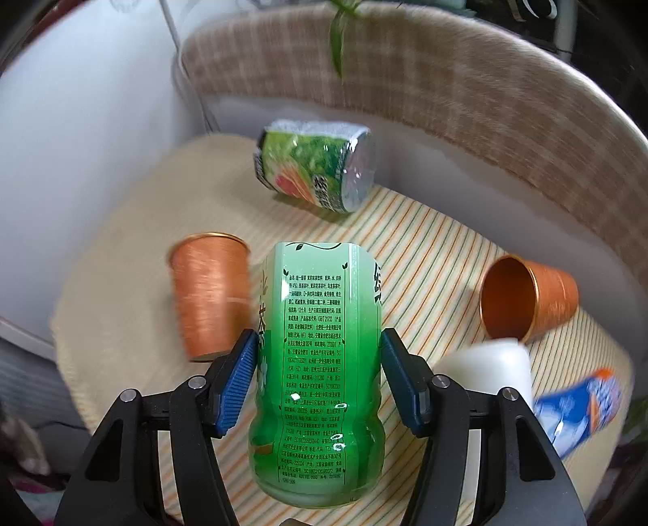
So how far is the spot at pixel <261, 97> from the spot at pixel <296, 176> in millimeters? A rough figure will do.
Approximately 210 millimeters.
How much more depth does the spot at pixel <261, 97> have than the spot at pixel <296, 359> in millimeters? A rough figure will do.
Close to 207 millimeters.
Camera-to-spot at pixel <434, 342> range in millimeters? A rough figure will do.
Depth: 178 millimeters.
